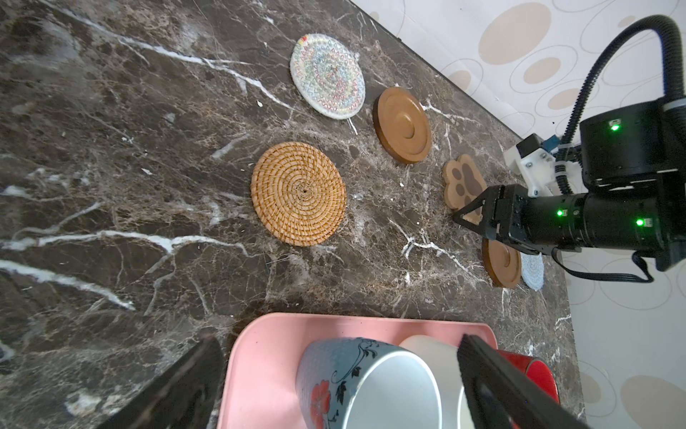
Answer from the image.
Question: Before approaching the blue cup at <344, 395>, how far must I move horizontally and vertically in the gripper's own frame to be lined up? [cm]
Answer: Shift 0.3 centimeters to the right and 6.2 centimeters down.

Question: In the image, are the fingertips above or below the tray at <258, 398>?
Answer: In the image, the fingertips are above the tray at <258, 398>.

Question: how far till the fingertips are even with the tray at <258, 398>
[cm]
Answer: Something like 5.5 centimeters.

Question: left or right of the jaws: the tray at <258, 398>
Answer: left

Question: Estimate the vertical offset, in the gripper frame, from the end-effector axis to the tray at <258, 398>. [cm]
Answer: The gripper's vertical error to the tray at <258, 398>, expressed in its own frame, is 13.1 centimeters down.

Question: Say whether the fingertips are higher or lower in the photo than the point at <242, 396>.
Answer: The fingertips are higher in the photo.

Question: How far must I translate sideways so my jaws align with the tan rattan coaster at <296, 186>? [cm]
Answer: Maybe 4.3 centimeters to the left.

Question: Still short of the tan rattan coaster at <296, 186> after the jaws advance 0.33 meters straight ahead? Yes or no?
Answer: No.

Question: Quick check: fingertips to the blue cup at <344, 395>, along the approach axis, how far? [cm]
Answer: About 1.9 centimeters, forward only.

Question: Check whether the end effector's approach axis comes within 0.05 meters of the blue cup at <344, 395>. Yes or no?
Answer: No.

